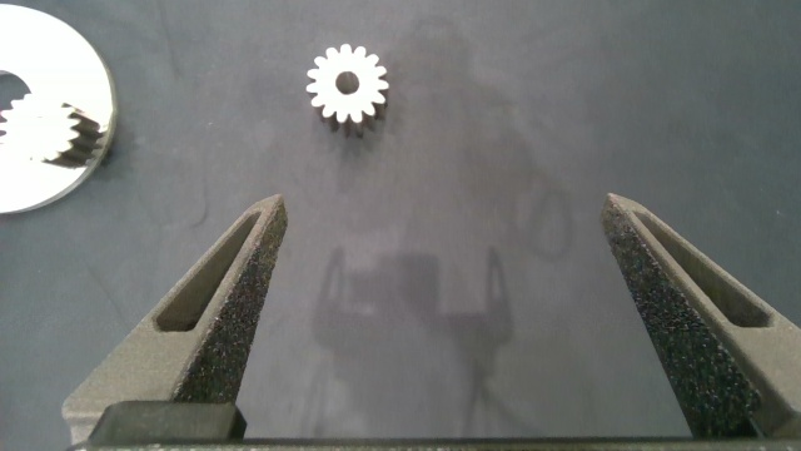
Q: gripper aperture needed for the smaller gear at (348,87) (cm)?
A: 4.8 centimetres wide.
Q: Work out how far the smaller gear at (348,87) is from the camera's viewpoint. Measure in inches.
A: It's about 10.5 inches away.
